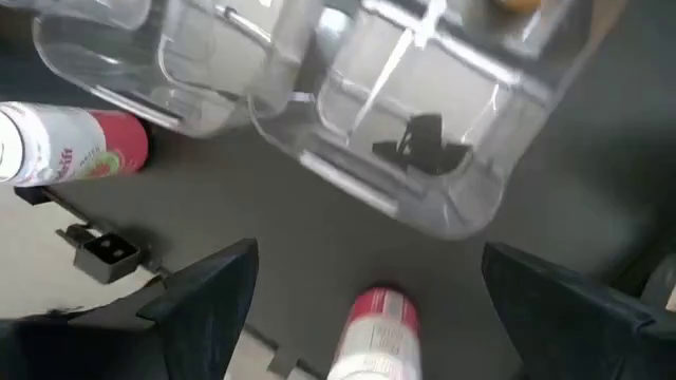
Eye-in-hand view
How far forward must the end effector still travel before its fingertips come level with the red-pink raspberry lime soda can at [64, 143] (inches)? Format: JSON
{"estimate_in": 6.5}
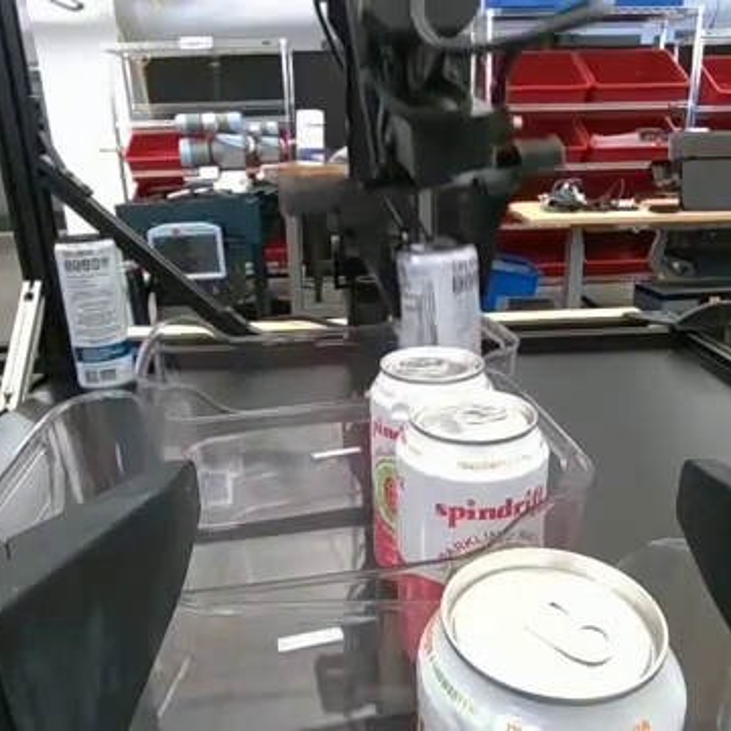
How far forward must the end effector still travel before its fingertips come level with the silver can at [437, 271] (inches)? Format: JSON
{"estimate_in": 12.2}
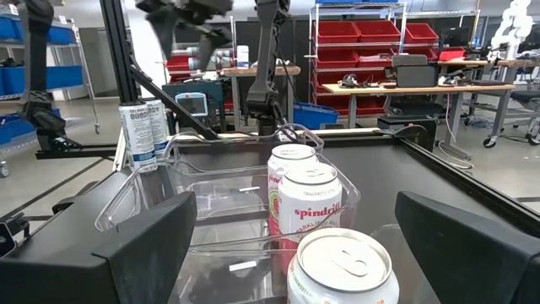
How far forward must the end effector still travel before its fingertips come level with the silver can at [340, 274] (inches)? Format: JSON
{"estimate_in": 1.0}
